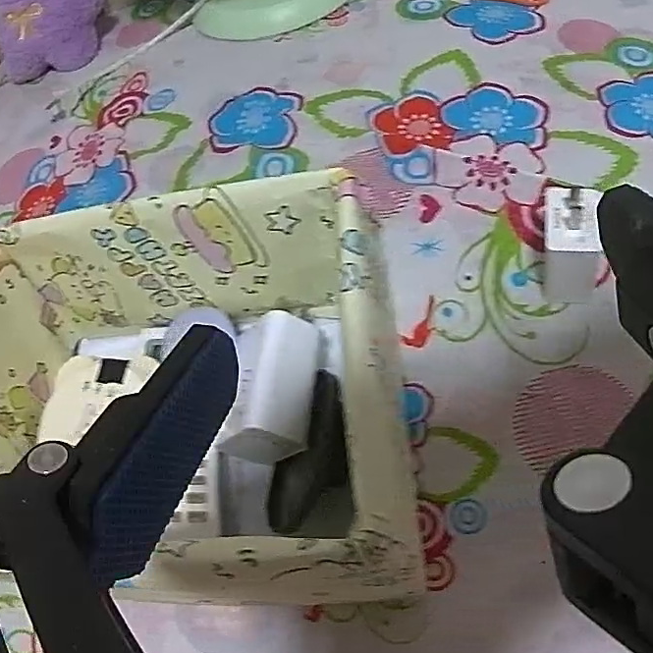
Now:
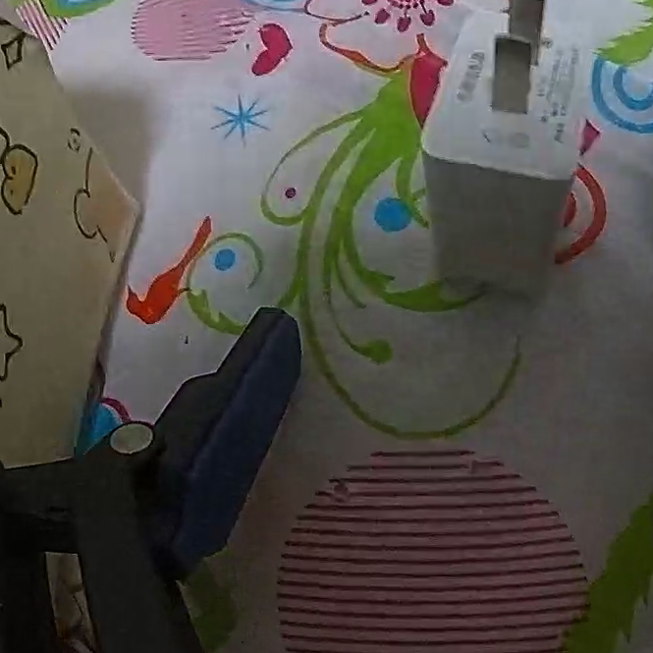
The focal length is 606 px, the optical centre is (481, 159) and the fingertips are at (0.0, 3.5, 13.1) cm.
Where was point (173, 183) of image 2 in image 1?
[404, 282]
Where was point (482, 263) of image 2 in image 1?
[566, 293]
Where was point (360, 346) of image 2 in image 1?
[522, 334]
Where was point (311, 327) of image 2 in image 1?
[499, 331]
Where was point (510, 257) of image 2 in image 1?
[578, 288]
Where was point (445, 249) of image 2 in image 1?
[552, 290]
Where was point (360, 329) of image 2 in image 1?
[520, 328]
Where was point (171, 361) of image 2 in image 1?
[439, 361]
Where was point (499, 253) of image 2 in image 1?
[574, 287]
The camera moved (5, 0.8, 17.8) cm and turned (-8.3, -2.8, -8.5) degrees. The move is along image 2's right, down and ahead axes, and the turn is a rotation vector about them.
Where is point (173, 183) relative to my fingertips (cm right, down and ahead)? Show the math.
Same point in image 1: (404, 282)
Lens distortion: too large to triangulate
Depth by eye ≈ 14.6 cm
Right of the camera ≈ -8.2 cm
Down from the camera ≈ 0.6 cm
From the fingertips = (right, down, depth) − fingertips = (-8.2, 0.6, 14.6) − (0.0, 3.5, 13.1) = (-8.2, -2.9, 1.5) cm
Would the fingertips close on that exact spot? no
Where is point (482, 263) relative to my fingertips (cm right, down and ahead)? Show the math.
Same point in image 1: (566, 293)
Lens distortion: small
With the camera's turn undone = (566, 293) rotated by (8.3, 2.8, 8.5) degrees = (580, 217)
Disparity in x = 580 − 482 = 98 px
Pixels from centre = 580 − 481 = 99 px
Depth = (focal length × move right − pixels from centre × move ahead) / disparity = (606 × 5 − 99 × 17.8) / 98 = (3030 − 1762.2) / 98 = 1267.8 / 98 = 12.9 cm
Right of the camera = (x − centre x) × depth / focal length = (482 − 481) × 12.9 / 606 = 0.0 cm
Down from the camera = (y − centre y) × depth / focal length = (263 − 159) × 12.9 / 606 = 2.2 cm
From the fingertips = (right, down, depth) − fingertips = (0.0, 2.2, 12.9) − (0.0, 3.5, 13.1) = (0.0, -1.3, -0.2) cm
Would the fingertips close on that exact spot? maybe
